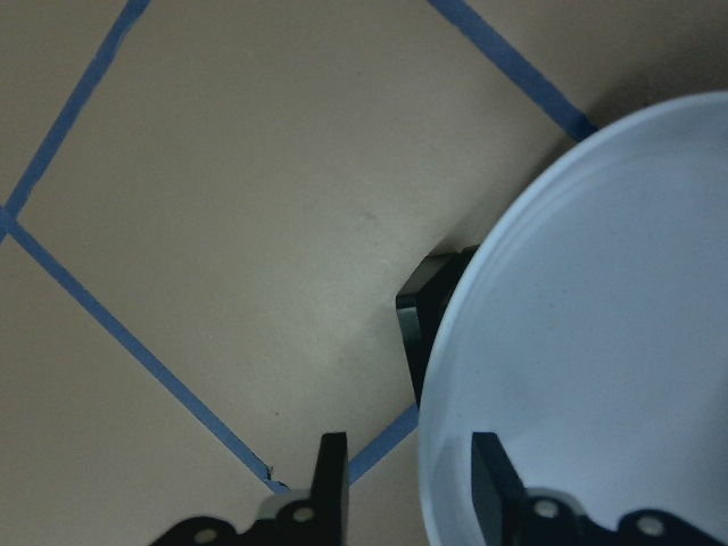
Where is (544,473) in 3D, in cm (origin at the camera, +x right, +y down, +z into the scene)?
(7.0, 7.8, 20.8)

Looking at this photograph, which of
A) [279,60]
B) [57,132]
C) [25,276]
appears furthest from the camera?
[25,276]

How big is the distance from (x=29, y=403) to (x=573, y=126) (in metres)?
0.34

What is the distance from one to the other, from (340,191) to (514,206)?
102 millimetres

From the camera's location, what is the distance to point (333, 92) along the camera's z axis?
239mm

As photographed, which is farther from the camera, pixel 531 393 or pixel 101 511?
pixel 101 511

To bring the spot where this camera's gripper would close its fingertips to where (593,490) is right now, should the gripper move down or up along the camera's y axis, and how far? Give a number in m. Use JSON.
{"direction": "down", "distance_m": 0.028}

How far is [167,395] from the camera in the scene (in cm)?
29.4

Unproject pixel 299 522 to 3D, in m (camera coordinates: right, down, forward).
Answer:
(-0.014, 0.051, 0.109)

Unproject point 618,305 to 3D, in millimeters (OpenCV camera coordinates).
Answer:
(96, 12, 201)

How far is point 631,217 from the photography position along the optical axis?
0.19 meters

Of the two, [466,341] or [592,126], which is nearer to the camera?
[466,341]

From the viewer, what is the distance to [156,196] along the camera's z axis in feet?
0.89

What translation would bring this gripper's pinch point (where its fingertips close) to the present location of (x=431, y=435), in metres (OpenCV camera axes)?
(0.010, -0.002, 0.021)

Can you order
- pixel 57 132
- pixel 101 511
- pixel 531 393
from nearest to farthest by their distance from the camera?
pixel 531 393 → pixel 57 132 → pixel 101 511

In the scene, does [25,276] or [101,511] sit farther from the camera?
[101,511]

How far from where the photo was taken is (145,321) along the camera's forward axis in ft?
0.94

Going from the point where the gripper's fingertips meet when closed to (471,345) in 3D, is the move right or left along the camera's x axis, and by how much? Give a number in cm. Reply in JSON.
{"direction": "right", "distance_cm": 2.5}

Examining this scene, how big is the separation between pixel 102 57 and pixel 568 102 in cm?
22.1

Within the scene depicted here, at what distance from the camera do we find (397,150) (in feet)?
0.78

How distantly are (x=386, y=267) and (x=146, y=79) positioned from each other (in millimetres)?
149

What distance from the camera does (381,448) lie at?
0.27m

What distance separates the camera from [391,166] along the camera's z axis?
0.787ft

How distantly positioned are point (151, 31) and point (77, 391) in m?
0.20

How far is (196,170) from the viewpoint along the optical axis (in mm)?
262

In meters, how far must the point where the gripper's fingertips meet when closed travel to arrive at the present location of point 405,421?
0.11

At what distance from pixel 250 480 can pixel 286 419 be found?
0.05m
